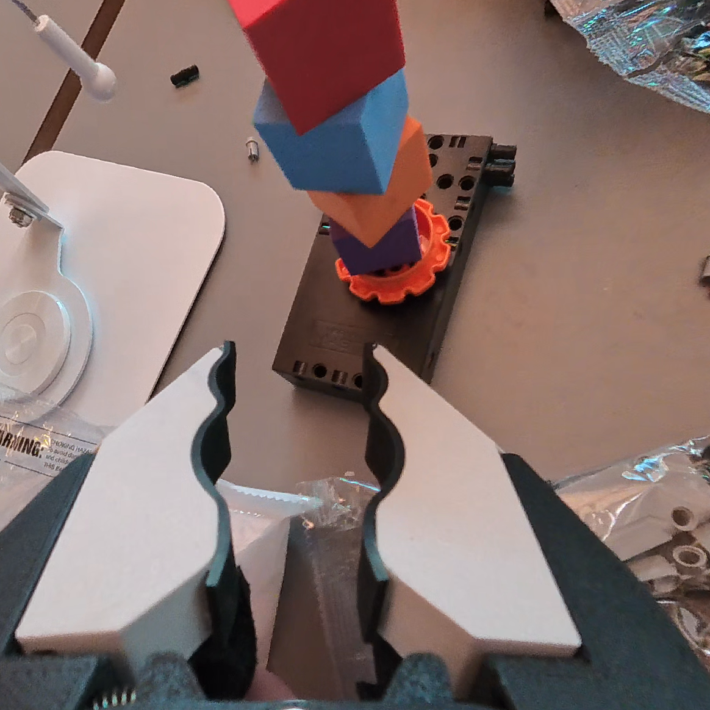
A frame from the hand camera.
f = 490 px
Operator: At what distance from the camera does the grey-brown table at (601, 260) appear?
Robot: 0.196 m
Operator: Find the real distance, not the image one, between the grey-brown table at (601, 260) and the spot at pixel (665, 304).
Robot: 0.026 m
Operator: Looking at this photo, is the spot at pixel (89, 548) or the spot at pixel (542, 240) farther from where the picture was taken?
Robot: the spot at pixel (542, 240)
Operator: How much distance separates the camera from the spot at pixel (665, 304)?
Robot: 0.186 m
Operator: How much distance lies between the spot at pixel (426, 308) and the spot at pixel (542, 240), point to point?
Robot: 0.059 m
